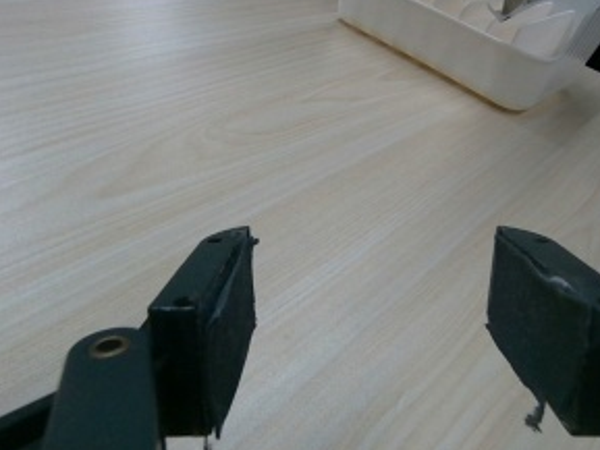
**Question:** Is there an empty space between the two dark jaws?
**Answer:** Yes, there is nothing between the jaws but the bare surface beyond them.

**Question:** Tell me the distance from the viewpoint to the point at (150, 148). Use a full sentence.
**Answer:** Along the camera's viewing axis, the point at (150, 148) is 25.8 cm out.

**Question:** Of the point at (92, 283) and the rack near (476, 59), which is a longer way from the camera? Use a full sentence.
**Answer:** Given the point at (92, 283) and the rack near (476, 59), the farther one from the lens is the rack near (476, 59).

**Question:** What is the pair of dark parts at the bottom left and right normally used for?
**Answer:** Gripping and picking up objects

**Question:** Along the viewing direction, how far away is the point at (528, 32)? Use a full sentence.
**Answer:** From the lens, the point at (528, 32) is about 32.9 cm away.

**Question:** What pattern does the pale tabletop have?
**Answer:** Streaky wood grain

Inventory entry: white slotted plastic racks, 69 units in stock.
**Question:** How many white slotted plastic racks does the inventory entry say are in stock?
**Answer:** The entry says there are 69 units in stock.

